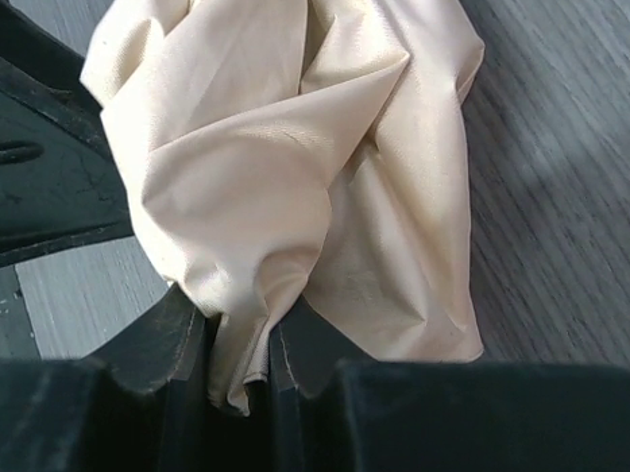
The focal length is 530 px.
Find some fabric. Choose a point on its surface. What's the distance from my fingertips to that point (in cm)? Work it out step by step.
Where the fingertips would meet: at (240, 271), depth ≈ 14.9 cm
Fabric: at (279, 72), depth ≈ 11.3 cm
Forward = object depth - fingertip depth = 11.3 - 14.9 = -3.6 cm
Right of the fingertips ≈ 0.9 cm
Down from the fingertips ≈ -4.7 cm
Total distance = √(forward² + right² + down²) = √((-3.6)² + 0.9² + (-4.7)²) = 6.0 cm
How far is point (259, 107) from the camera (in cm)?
10.8
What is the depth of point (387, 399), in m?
0.03
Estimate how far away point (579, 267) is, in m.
0.12
